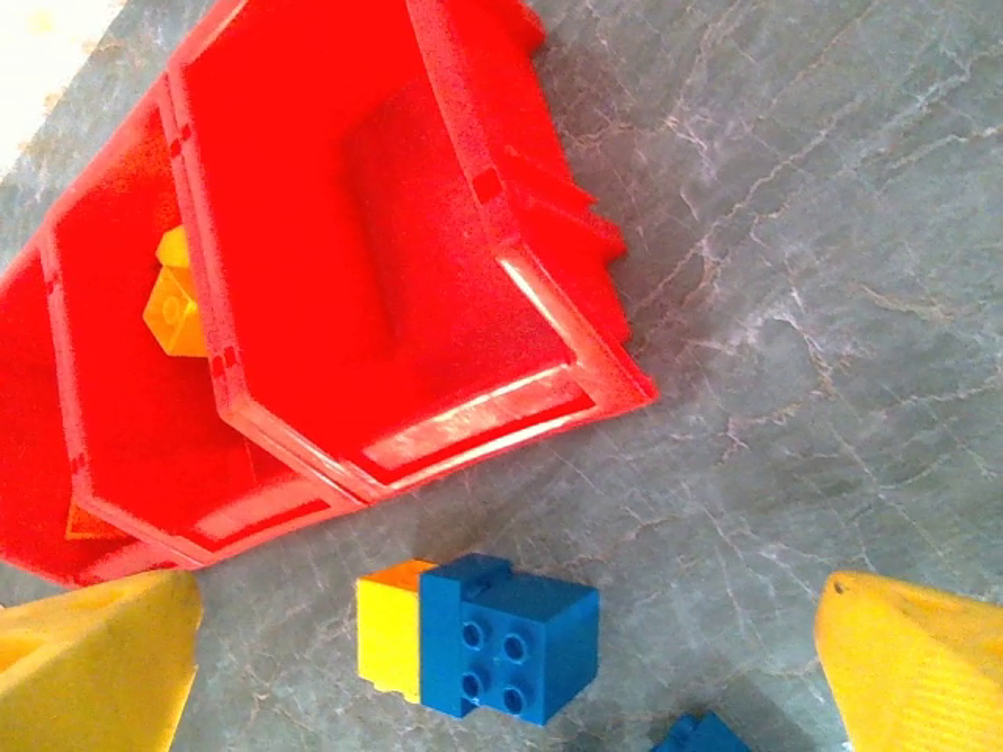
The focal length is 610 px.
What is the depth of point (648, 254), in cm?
20.6
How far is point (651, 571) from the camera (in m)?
0.204
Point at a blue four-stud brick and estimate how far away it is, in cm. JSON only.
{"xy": [510, 635], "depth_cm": 18.5}
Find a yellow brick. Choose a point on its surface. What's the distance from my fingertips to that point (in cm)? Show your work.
Where the fingertips would meet: at (510, 601), depth ~ 9.3 cm
Yellow brick: at (387, 625), depth ~ 22.8 cm
Ahead = object depth - fingertip depth = 22.8 - 9.3 = 13.5 cm
Right of the fingertips ~ -4.5 cm
Down from the fingertips ~ 6.0 cm
Distance = sqrt(ahead**2 + right**2 + down**2) = sqrt(13.5**2 + (-4.5)**2 + 6.0**2) = 15.4 cm
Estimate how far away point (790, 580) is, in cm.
18.0
